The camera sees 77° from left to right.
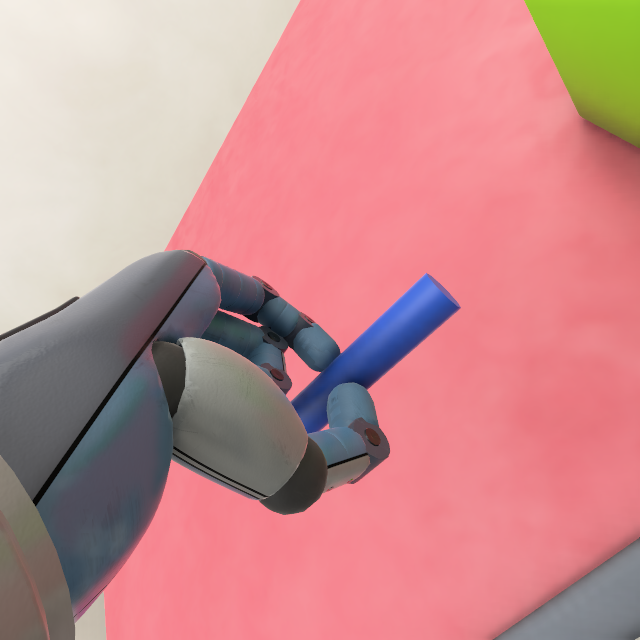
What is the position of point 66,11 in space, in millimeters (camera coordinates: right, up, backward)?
(-611, 743, -969)

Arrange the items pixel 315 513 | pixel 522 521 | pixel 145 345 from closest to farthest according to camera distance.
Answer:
1. pixel 145 345
2. pixel 522 521
3. pixel 315 513

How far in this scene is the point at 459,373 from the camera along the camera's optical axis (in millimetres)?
241

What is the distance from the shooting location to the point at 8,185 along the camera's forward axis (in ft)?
3.718

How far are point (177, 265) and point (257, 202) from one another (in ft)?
1.269

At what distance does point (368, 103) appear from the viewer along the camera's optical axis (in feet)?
1.202

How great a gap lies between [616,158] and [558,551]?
197 millimetres

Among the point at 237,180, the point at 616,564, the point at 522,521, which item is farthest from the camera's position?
the point at 237,180

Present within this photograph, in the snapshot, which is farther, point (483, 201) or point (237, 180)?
point (237, 180)

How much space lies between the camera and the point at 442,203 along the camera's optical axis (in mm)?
280

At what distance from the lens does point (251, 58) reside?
3.920 ft

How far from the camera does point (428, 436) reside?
245 mm

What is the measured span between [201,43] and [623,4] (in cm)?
127.5

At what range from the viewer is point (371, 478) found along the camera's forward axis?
0.267 m

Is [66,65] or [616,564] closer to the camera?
[616,564]

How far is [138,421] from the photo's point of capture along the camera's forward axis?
6.5cm

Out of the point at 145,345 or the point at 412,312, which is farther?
the point at 412,312

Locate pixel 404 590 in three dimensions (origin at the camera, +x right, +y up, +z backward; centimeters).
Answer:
(4.9, -15.6, -23.2)

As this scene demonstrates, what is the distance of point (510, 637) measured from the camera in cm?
18.0

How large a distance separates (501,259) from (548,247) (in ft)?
0.084

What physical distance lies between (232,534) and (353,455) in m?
0.303

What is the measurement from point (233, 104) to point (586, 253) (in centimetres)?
128.7

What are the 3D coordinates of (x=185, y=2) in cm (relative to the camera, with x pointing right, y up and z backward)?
(-35.2, 83.0, -105.3)
